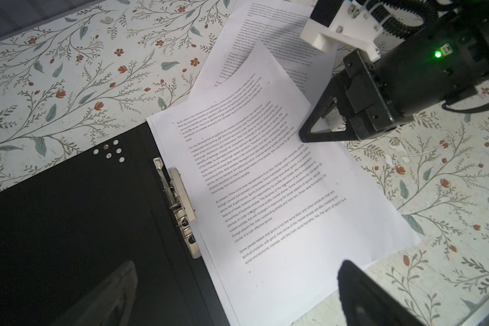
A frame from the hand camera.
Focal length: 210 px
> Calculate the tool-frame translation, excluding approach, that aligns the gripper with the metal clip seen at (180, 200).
Move 6.7cm to the left and 7.5cm down.
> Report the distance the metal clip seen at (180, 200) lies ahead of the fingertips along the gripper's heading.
Looks like 14.5cm.
